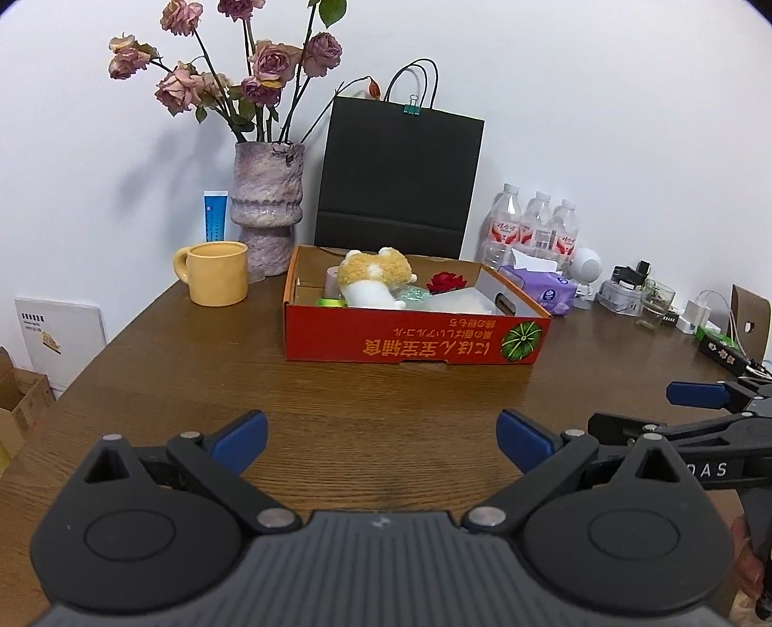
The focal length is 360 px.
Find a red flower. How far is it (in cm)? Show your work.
Location: (443, 281)
Opposite edges: (427, 285), (463, 278)
Apparent size = sqrt((463 - 427)^2 + (285 - 278)^2) = 37 px
Actual size: about 5.7 cm
Depth = focal length * actual size / apparent size = 360 * 5.7 / 37 = 55.5 cm
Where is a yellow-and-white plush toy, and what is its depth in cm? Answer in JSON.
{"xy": [368, 279], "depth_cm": 44.9}
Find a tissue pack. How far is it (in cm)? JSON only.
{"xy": [550, 290], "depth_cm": 62.5}
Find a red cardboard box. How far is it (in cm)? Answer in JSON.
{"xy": [317, 333], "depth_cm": 38.4}
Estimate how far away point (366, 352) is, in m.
0.407
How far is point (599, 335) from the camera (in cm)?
60.3
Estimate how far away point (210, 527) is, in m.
0.052
